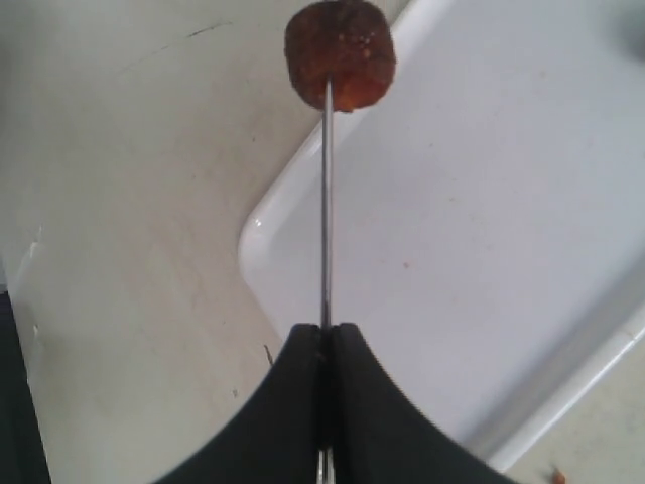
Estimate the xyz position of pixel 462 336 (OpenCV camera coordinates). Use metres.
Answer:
(0.061, 0.049, 0.215)

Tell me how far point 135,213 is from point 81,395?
151 mm

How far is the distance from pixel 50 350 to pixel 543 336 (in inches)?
16.55

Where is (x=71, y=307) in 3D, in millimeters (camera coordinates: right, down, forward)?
(-224, 76, 450)

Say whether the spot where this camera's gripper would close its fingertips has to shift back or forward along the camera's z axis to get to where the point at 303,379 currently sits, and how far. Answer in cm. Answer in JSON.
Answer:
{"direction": "back", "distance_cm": 3.1}

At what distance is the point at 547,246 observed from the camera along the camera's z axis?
8.04 inches

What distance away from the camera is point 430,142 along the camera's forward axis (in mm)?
254

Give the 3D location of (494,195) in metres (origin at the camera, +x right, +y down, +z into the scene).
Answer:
(0.078, -0.012, 0.225)

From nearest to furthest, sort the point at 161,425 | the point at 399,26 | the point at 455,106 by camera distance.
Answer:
the point at 455,106 < the point at 399,26 < the point at 161,425

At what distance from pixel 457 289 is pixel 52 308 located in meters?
0.402

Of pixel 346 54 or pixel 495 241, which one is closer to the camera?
pixel 346 54

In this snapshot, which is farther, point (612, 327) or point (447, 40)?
point (447, 40)

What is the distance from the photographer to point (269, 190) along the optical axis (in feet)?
1.013

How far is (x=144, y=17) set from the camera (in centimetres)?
53.2

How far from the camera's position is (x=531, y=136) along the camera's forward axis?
0.222 metres

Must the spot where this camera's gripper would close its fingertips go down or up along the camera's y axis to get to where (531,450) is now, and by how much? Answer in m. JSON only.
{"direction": "down", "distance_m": 0.052}

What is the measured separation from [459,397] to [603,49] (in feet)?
0.525

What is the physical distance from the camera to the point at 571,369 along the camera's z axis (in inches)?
7.18

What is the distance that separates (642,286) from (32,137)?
2.258 ft

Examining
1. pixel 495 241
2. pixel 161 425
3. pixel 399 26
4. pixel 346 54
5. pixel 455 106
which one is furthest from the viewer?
pixel 161 425

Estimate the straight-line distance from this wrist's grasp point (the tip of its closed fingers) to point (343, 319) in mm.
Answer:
137

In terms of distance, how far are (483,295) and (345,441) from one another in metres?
0.151

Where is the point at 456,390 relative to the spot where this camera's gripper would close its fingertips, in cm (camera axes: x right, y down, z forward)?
(5.5, 3.7, 9.1)

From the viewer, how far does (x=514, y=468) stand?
0.626 feet

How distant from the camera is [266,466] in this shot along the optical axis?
6.4 centimetres

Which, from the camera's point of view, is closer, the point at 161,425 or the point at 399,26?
the point at 399,26

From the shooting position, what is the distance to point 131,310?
0.387 metres
